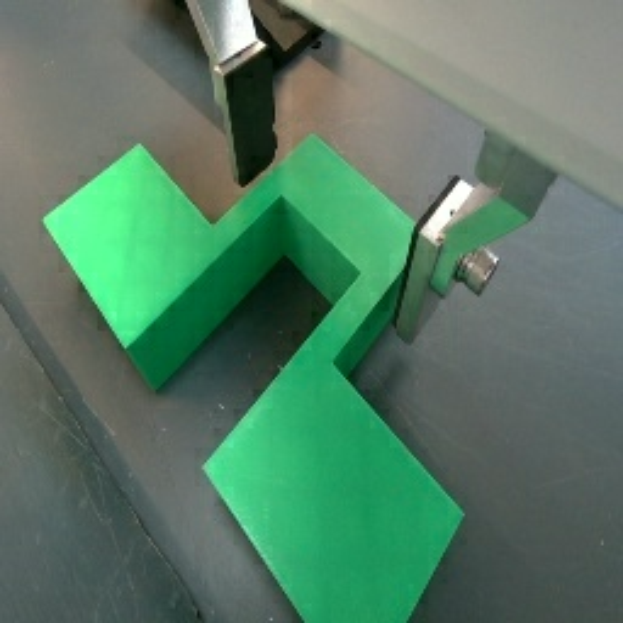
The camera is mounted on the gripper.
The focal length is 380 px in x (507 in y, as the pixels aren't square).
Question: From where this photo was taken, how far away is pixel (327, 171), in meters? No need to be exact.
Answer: 0.16

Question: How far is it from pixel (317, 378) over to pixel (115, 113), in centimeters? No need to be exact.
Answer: 18

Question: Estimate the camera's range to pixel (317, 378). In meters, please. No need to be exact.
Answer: 0.12

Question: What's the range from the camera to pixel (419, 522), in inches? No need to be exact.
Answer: 4

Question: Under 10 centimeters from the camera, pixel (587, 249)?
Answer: nope

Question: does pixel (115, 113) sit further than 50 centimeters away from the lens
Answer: nope

